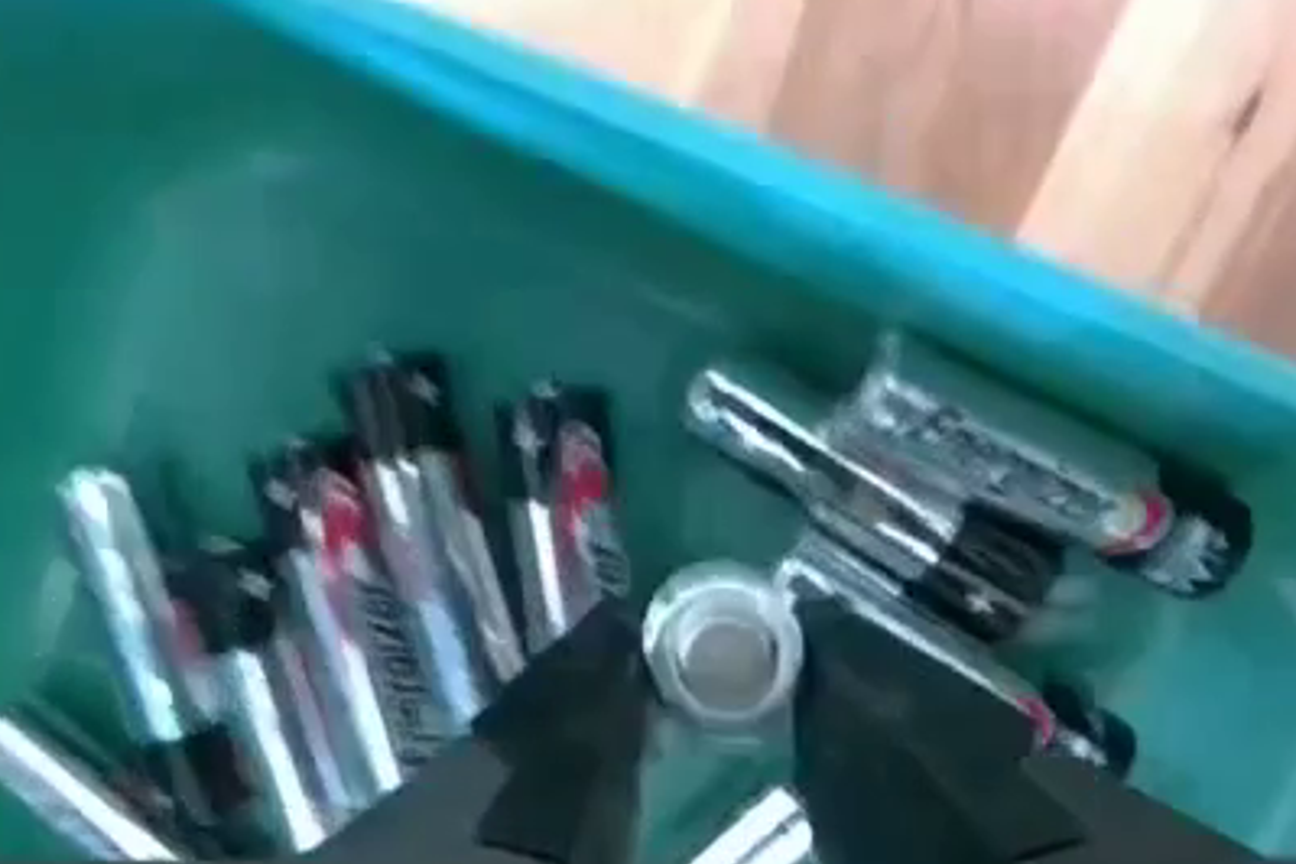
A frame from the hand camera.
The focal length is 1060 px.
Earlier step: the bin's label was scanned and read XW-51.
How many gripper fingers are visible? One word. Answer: Two
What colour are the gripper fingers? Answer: Black
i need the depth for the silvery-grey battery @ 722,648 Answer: About 3.7 inches
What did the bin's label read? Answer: XW-51
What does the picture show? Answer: A gripper reaches into a teal bin holding shiny silver and black cylinders that look like batteries, with a wooden surface outside.
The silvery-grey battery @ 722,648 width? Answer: About 0.6 inches
